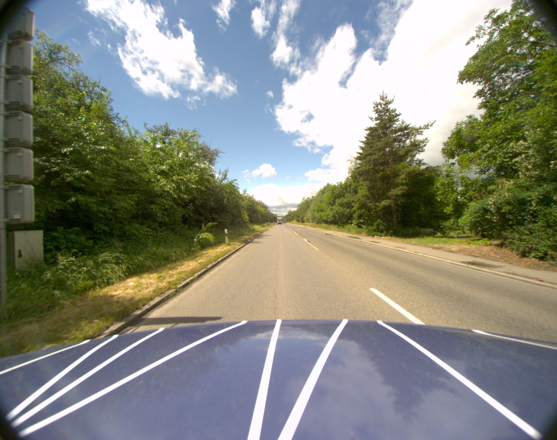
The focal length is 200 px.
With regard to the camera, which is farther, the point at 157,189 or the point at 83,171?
the point at 157,189

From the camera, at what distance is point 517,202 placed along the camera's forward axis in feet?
22.3

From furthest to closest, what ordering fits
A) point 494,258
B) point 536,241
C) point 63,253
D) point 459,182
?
1. point 459,182
2. point 494,258
3. point 536,241
4. point 63,253

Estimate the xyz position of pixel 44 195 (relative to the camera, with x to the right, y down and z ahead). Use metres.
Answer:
(-7.39, -0.83, 6.14)

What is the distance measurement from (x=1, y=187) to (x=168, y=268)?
516cm

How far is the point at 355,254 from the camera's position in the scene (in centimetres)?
939

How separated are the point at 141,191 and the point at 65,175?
3.86 meters

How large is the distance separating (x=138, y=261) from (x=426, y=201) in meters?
23.2

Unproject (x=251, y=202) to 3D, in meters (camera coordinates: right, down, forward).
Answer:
(-7.29, -5.07, 50.64)

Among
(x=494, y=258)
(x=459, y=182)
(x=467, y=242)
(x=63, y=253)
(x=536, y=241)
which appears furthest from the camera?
(x=467, y=242)

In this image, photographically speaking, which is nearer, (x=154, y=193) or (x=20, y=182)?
(x=20, y=182)

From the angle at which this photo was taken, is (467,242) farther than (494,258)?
Yes

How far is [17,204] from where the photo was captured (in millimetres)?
2888

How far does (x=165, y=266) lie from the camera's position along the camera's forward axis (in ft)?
24.6

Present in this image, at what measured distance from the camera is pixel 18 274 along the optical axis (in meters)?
4.89

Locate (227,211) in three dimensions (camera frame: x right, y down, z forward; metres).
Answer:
(-6.65, -1.38, 24.85)

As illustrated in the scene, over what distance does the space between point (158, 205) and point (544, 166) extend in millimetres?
15523

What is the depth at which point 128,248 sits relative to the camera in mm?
8101

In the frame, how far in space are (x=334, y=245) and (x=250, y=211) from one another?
3715cm

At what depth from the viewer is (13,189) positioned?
9.39 ft

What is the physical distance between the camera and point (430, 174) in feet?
50.9

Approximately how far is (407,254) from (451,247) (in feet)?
11.2

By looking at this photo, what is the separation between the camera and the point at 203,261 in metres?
7.77
